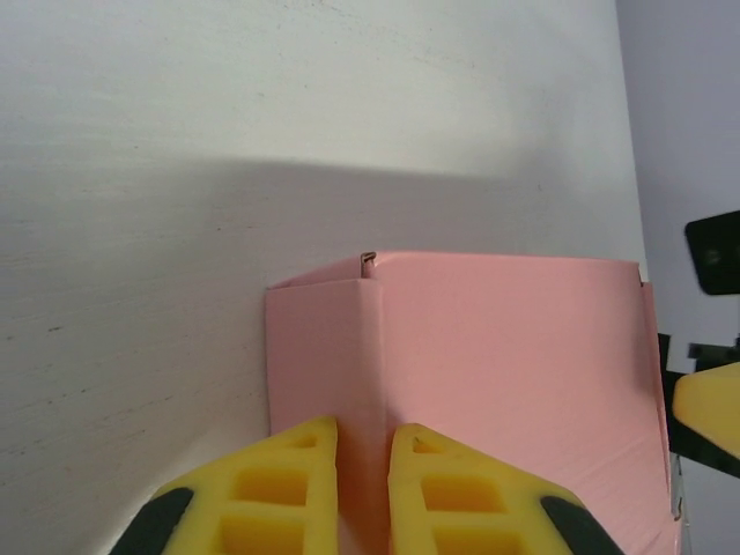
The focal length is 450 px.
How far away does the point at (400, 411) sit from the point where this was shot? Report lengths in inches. 3.3 in.
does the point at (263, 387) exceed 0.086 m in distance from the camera Yes.
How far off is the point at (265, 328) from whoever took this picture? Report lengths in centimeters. 11.3 cm.
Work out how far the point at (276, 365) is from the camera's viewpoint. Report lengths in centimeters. 10.8 cm.
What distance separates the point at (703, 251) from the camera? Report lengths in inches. 7.7 in.
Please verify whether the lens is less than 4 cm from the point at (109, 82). No.
